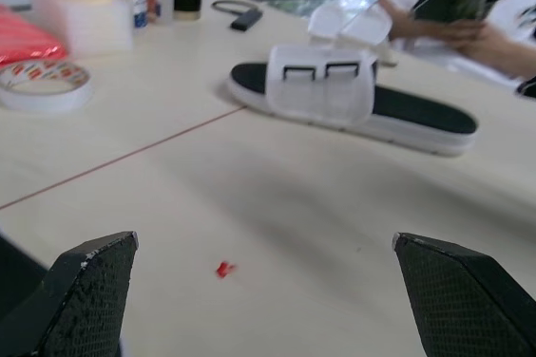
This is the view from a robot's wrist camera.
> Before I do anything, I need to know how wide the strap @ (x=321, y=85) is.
7.2 centimetres
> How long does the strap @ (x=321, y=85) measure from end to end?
10.3 centimetres
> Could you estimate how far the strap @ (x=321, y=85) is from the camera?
36.3 centimetres
